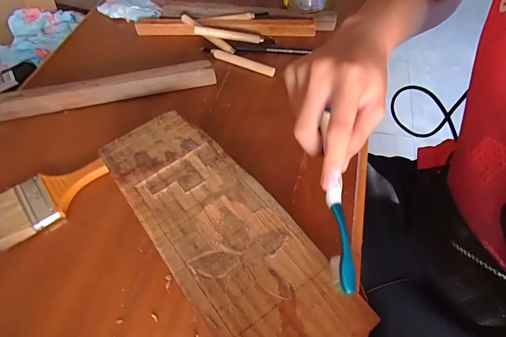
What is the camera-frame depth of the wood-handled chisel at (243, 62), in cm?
45.8
